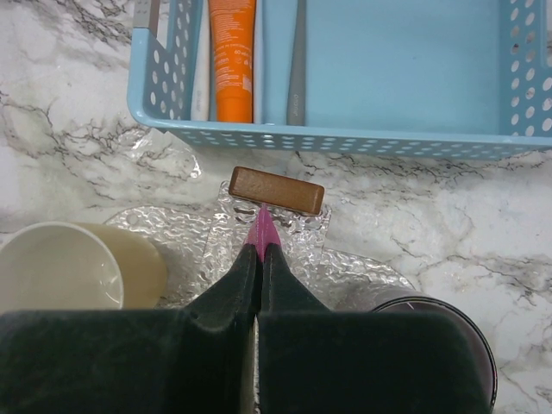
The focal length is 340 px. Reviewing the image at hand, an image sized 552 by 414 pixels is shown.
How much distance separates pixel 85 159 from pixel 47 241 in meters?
0.116

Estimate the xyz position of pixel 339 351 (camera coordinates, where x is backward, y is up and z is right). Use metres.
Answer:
(-0.031, -0.013, 0.006)

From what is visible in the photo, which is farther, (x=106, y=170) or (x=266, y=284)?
(x=106, y=170)

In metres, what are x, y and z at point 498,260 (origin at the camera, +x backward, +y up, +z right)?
(-0.282, -0.043, 0.186)

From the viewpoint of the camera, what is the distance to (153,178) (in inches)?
11.53

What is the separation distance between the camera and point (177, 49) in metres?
0.262

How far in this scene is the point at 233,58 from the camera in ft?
0.887

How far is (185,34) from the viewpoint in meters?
0.276

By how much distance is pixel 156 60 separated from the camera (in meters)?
0.230

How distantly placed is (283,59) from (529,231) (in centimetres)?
25.7

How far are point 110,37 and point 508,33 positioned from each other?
13.63 inches

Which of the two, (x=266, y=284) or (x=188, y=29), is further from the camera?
(x=188, y=29)

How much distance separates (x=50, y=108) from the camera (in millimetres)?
300

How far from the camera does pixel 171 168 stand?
29.3cm

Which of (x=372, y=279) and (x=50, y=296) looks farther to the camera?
(x=372, y=279)

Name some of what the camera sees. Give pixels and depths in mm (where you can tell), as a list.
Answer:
- pink toothpaste [260, 228]: 128 mm
- tray [345, 142]
- toothbrush [297, 60]: 290 mm

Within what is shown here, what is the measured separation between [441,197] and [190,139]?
0.214 metres

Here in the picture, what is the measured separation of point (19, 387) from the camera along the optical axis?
0.030 metres
